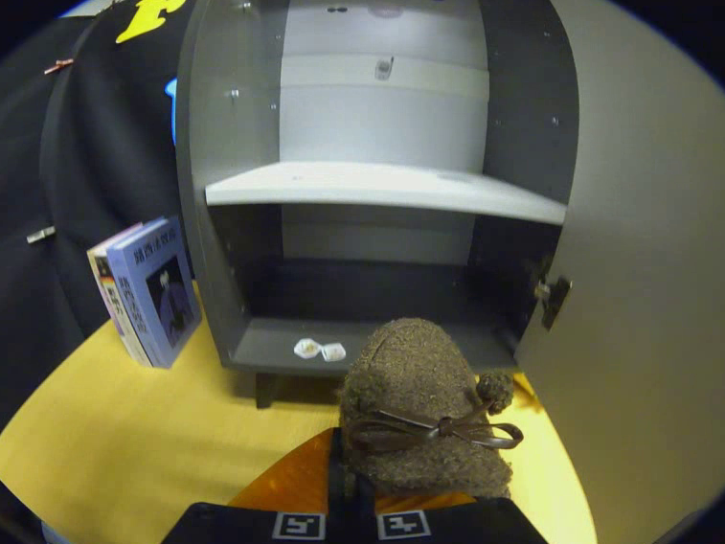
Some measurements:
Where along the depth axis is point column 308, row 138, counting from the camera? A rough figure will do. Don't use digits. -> Forty-six centimetres
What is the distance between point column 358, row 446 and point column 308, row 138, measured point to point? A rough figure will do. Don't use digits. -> Forty-nine centimetres
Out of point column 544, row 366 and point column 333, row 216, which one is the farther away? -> Point column 333, row 216
